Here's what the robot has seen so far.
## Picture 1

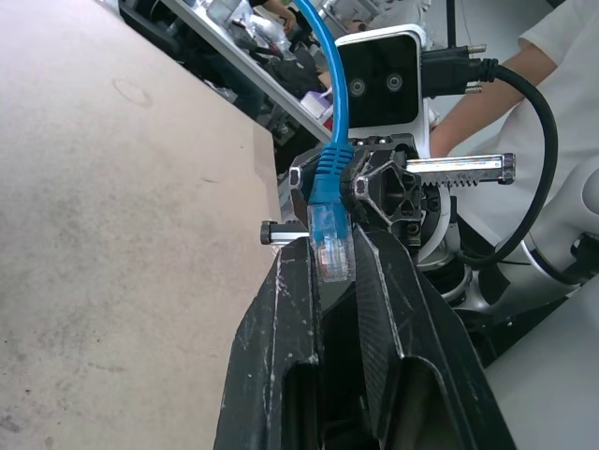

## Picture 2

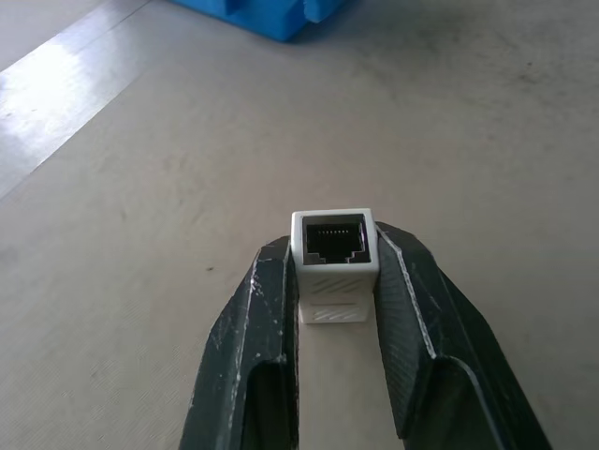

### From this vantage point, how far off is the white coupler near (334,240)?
roughly 9.5 centimeters

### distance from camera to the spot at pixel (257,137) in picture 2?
roughly 14.7 centimeters

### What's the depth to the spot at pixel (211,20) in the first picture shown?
roughly 109.1 centimeters

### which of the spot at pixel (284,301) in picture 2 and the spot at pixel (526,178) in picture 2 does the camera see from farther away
the spot at pixel (526,178) in picture 2

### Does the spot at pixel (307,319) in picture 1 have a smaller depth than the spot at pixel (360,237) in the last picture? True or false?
true

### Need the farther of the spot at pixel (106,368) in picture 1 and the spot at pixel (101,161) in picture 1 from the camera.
the spot at pixel (101,161) in picture 1

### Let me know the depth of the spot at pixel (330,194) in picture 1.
roughly 9.9 centimeters

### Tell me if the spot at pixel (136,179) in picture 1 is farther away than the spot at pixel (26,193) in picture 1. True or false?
true

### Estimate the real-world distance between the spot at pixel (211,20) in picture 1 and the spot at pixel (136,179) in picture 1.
roughly 96.4 centimeters

